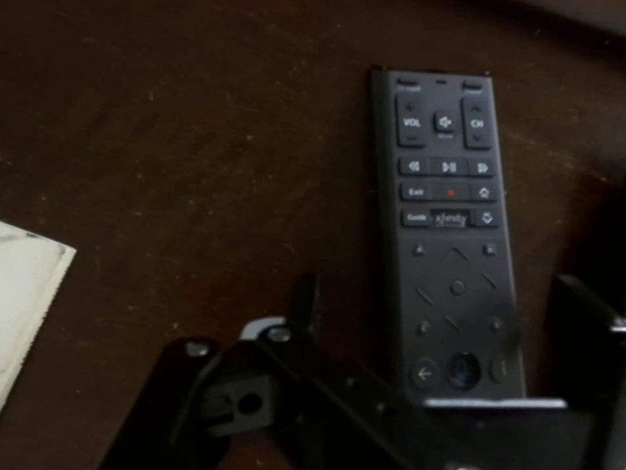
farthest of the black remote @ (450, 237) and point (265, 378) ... The black remote @ (450, 237)
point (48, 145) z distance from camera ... 16.9 cm
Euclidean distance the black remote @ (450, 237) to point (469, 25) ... 9.4 cm
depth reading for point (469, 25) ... 19.3 cm
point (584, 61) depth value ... 19.8 cm
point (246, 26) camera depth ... 18.1 cm
